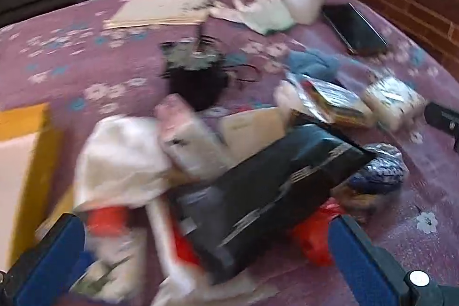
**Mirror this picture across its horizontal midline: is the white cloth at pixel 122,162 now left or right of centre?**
left

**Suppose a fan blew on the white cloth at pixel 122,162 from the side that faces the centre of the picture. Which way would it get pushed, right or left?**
left

